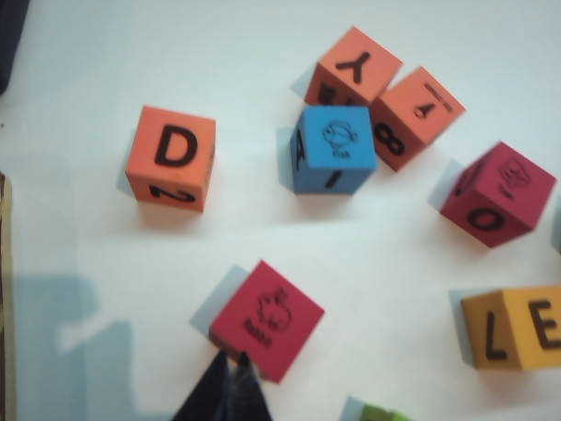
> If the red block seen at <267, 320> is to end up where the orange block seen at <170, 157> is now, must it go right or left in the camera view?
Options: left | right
left
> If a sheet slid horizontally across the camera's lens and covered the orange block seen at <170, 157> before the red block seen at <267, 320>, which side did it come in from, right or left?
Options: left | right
left
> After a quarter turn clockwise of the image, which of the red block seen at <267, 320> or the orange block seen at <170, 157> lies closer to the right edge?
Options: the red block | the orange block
the orange block
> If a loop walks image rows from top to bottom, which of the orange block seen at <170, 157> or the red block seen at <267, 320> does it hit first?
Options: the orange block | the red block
the orange block
